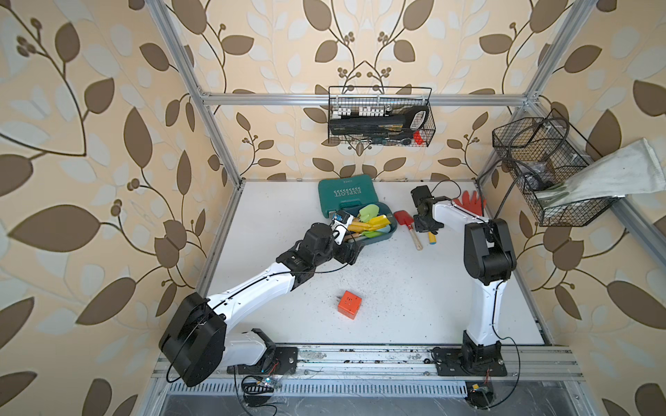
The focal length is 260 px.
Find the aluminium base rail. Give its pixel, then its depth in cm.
(371, 361), 76.5 cm
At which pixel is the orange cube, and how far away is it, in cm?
(349, 304), 80.8 cm
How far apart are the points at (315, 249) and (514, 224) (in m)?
0.85
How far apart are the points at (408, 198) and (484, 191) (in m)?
0.41
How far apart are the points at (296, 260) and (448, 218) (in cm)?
42.1
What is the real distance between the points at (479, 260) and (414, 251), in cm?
43.7
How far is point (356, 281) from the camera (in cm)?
91.6
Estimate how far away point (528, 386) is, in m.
0.71
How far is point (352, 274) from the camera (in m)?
0.94
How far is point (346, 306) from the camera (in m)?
0.81
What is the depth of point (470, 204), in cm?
114.0
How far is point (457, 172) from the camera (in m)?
1.21
